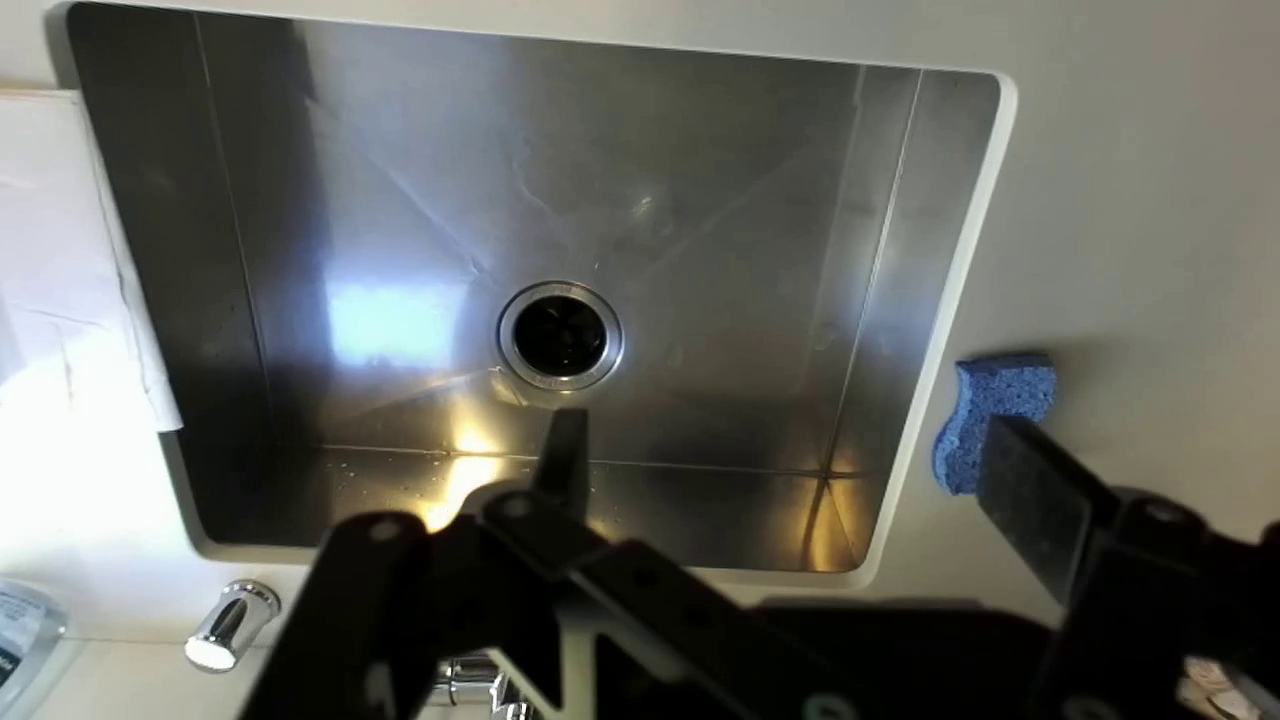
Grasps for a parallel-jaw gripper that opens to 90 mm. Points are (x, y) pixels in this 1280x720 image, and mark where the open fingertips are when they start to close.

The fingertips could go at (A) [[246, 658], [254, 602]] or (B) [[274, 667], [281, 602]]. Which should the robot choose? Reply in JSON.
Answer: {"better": "A", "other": "misses"}

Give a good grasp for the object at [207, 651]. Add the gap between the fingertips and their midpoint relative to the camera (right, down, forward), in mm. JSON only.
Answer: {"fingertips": [[182, 612], [276, 640]], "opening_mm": 74, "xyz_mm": [-333, 212, 590]}

